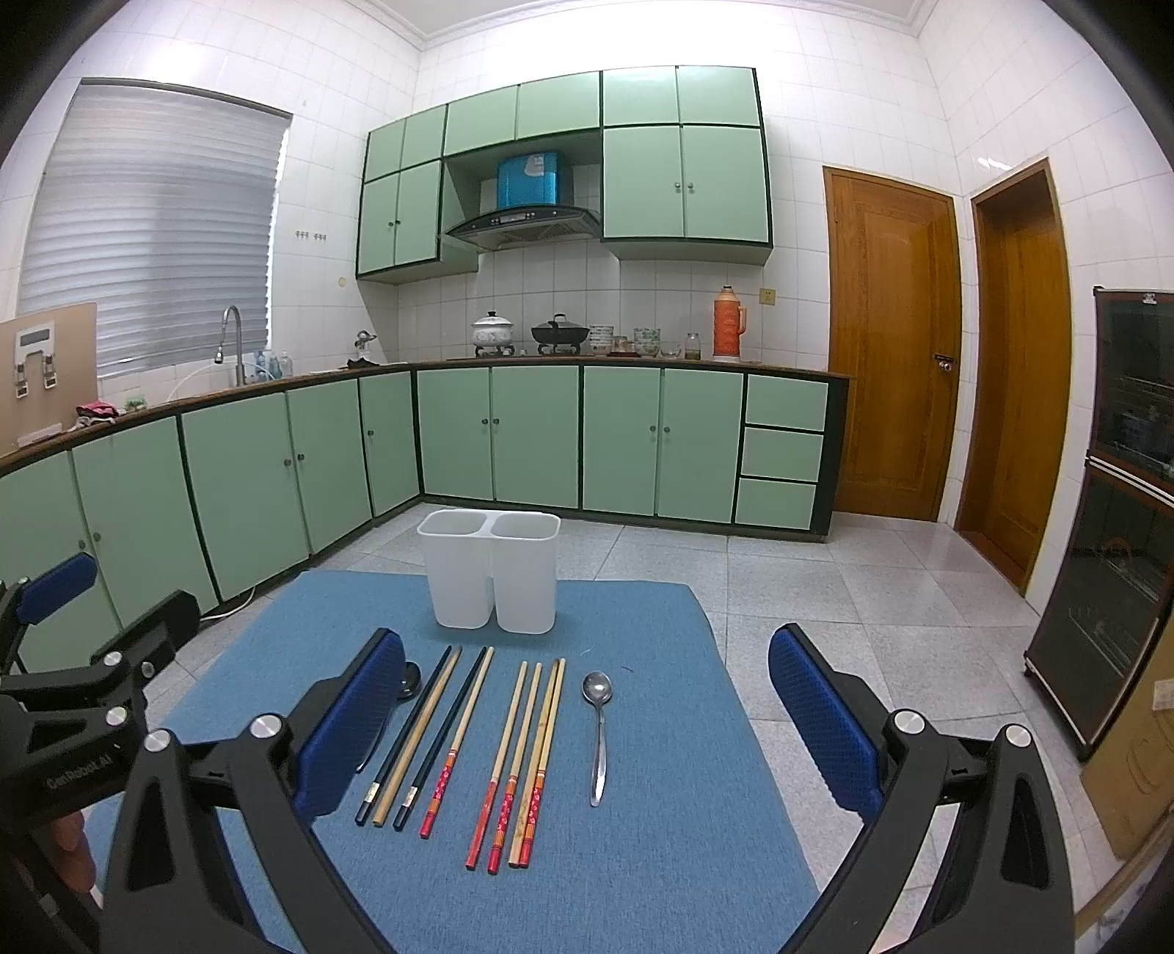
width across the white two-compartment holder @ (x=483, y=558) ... 14.0 centimeters.
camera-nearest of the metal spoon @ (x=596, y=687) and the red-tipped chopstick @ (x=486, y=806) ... The red-tipped chopstick.
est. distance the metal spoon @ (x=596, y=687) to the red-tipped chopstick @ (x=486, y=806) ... 16.1 centimeters.
